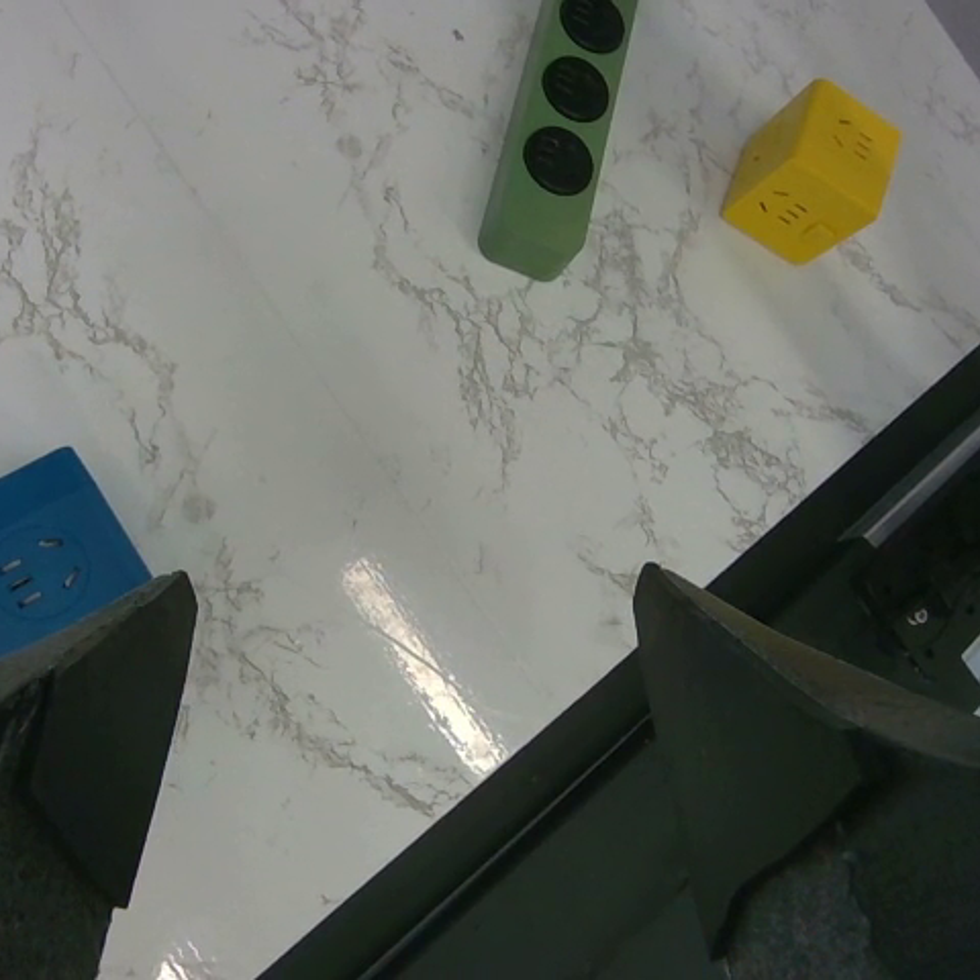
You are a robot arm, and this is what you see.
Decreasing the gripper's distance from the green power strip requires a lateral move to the right.
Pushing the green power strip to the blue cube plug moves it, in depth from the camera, closer
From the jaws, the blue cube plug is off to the left as seen in the photo.
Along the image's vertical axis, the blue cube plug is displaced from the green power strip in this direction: down.
